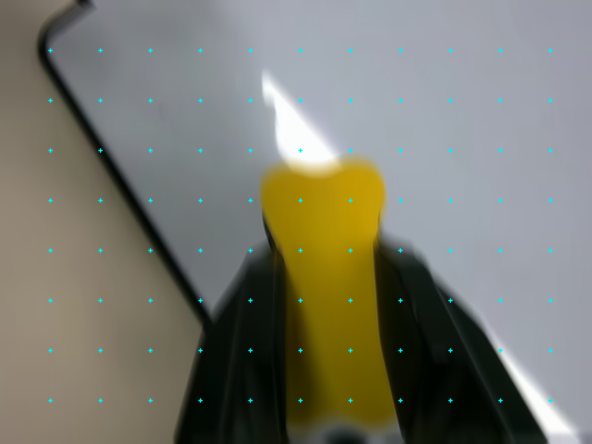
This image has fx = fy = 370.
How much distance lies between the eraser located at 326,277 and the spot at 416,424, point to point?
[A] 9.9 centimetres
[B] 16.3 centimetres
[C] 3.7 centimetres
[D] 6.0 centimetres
C
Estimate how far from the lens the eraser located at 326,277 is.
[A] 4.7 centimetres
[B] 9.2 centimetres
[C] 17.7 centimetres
B
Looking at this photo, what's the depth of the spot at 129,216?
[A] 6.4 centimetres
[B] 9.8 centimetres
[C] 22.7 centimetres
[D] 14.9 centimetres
D
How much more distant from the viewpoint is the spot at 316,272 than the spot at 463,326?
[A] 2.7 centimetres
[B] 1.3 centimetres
A
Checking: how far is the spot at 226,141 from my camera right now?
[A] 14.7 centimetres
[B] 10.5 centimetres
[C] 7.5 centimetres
A
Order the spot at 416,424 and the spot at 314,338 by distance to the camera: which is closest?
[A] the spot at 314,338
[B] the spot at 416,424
B
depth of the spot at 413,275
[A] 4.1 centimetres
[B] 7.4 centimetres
B
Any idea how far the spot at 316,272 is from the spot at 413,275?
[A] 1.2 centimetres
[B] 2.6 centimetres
B
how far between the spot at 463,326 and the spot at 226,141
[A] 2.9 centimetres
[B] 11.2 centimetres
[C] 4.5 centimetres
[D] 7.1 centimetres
B
